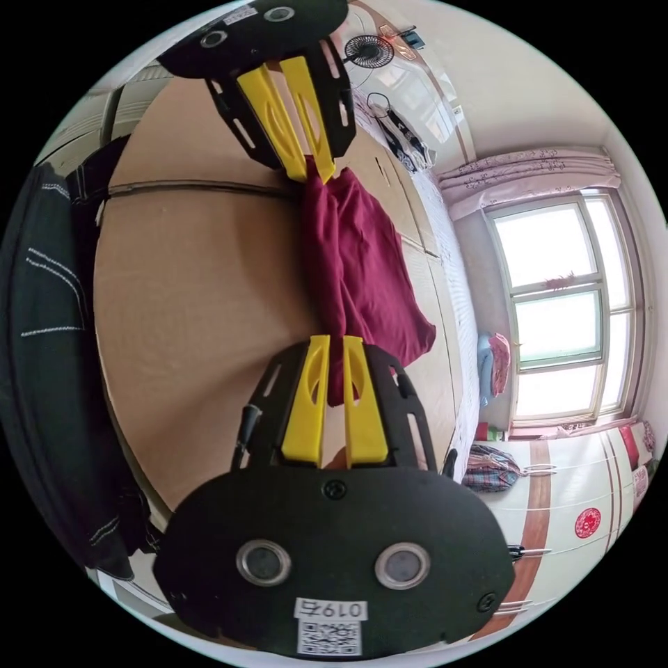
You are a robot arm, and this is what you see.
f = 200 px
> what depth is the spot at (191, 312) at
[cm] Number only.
12.7
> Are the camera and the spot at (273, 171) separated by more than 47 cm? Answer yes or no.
No.
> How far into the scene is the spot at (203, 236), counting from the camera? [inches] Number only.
5.3
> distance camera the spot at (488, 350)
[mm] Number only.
1642
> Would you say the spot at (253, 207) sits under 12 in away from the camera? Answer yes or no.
Yes.
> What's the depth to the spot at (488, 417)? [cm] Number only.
219.6
